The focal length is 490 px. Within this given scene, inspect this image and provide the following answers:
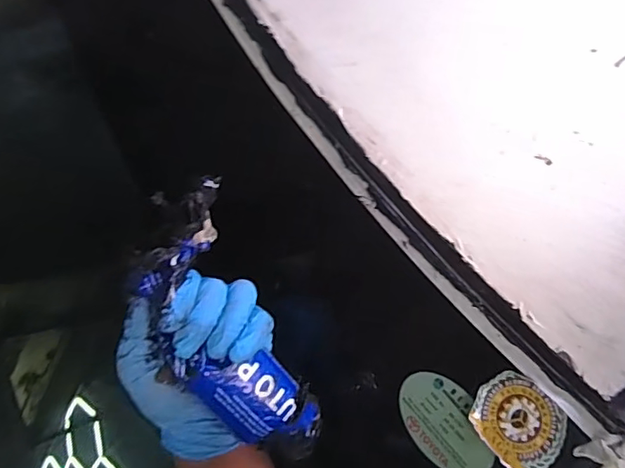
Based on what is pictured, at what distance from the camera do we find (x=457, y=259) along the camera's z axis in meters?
0.410

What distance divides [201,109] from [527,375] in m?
0.405

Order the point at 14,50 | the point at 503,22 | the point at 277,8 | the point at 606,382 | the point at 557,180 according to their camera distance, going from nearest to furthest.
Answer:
the point at 606,382 < the point at 557,180 < the point at 503,22 < the point at 277,8 < the point at 14,50

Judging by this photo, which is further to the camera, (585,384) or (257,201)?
(257,201)

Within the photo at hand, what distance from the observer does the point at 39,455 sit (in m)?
1.718

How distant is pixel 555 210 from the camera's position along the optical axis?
0.397m

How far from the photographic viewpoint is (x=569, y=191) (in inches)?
15.70

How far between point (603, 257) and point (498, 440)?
16.9 cm

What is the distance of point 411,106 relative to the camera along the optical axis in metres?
0.464

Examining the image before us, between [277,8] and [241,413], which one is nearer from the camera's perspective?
[241,413]

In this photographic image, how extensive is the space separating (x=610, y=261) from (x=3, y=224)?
1379 millimetres

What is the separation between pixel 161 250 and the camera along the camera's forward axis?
350 millimetres

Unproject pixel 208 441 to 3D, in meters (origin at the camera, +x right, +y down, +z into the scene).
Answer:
(-0.069, 0.147, 0.402)

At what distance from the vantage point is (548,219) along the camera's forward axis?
1.302 feet

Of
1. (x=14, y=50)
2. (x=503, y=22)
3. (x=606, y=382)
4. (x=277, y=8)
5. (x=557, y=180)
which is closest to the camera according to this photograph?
(x=606, y=382)

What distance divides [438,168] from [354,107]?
0.348ft

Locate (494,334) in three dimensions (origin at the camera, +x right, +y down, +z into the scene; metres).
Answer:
(0.148, 0.081, 0.391)

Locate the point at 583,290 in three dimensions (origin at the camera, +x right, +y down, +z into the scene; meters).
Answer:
(0.221, 0.047, 0.377)

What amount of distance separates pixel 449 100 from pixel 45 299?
56.58 inches

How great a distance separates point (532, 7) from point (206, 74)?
0.358 metres

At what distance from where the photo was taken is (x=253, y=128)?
1.698 ft

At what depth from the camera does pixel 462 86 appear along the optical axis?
0.454m

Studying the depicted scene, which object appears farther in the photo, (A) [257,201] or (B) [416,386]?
(A) [257,201]
